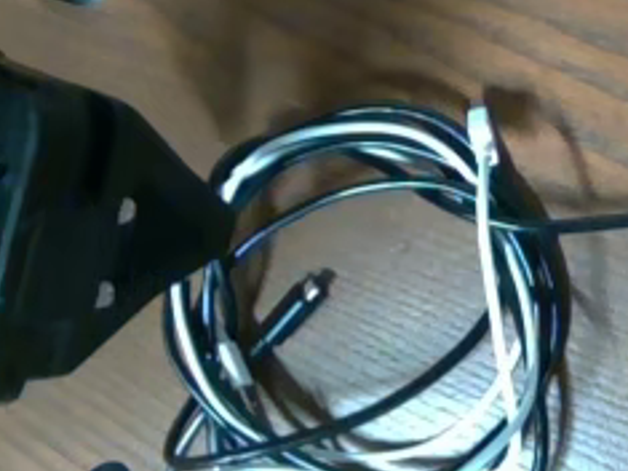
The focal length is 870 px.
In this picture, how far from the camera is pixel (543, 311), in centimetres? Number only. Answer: 25.5
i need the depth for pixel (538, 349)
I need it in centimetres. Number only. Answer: 25.4
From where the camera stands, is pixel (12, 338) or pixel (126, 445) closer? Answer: pixel (12, 338)
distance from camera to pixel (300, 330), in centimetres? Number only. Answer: 30.8
